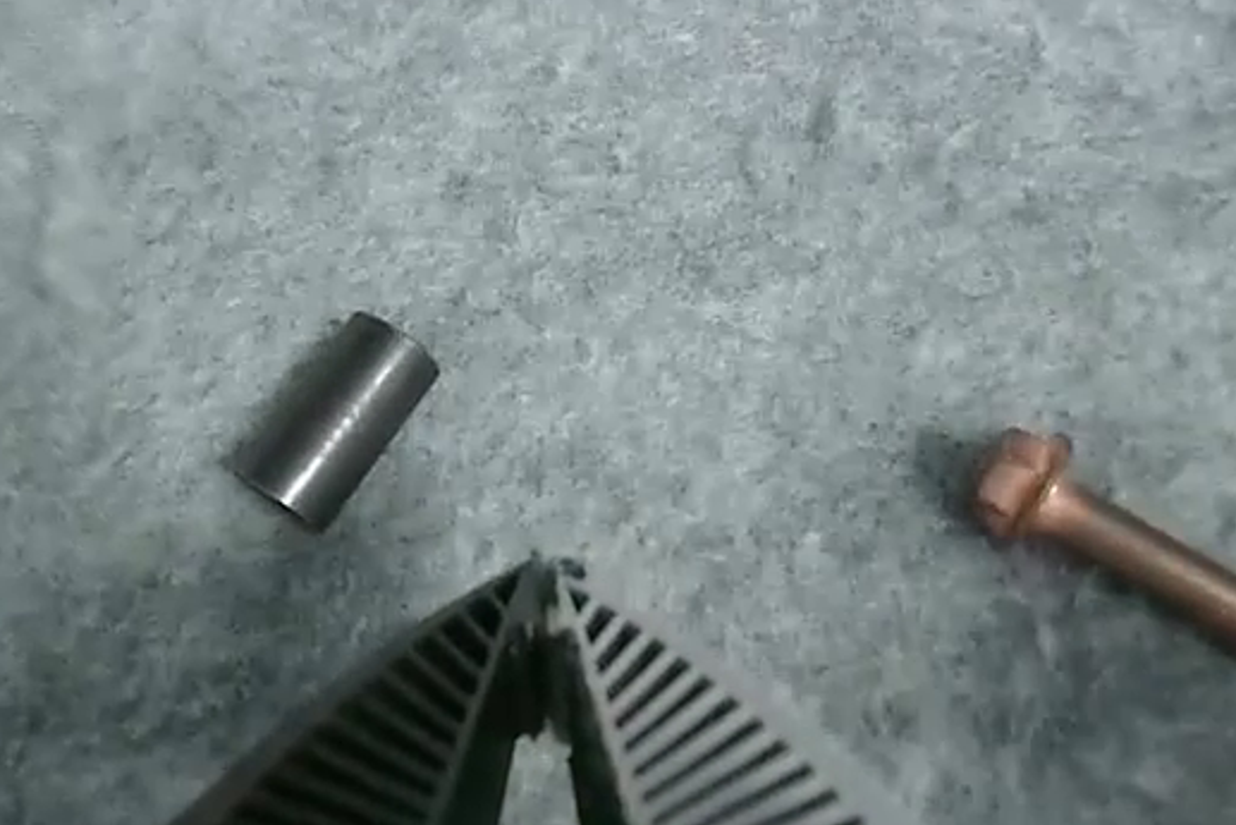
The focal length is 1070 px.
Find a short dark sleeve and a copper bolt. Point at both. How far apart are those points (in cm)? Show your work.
Short dark sleeve: pixel (335, 419), depth ≈ 17.3 cm
Copper bolt: pixel (1172, 582), depth ≈ 16.0 cm
Gap across the image ≈ 12.9 cm
Depth gap = 17.3 − 16.0 = 1.3 cm
Distance = √(gap across the image² + depth gap²) = √(12.9² + 1.3²) = 13.0 cm
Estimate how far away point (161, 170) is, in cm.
21.0
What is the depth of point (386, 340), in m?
0.177
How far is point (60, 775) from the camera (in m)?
0.167
